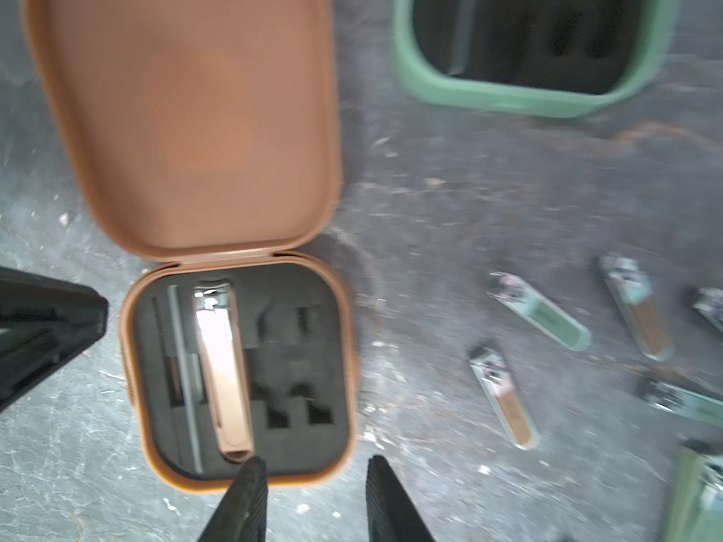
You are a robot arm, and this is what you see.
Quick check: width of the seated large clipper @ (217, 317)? 2.1 centimeters.
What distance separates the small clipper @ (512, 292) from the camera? 16.6 centimeters.
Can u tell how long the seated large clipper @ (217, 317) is 9.0 centimeters.
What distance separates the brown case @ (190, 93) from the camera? 15.5 centimeters.
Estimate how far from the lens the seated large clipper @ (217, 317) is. 16.8 centimeters.
